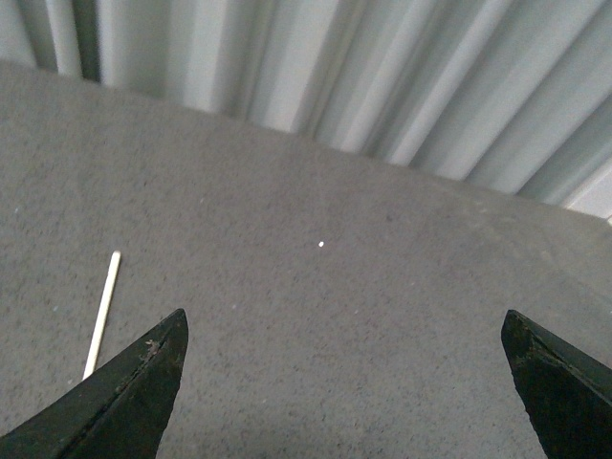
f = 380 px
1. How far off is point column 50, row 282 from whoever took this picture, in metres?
Roughly 0.321 metres from the viewpoint.
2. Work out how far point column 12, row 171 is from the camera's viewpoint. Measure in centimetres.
I'd say 38.6 centimetres.
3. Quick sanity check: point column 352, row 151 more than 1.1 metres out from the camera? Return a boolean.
false
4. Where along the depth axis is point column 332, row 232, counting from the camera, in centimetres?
I'd say 48.8 centimetres.
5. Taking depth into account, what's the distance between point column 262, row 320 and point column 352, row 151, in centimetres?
Roughly 39.9 centimetres.
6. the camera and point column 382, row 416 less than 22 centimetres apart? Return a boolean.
false
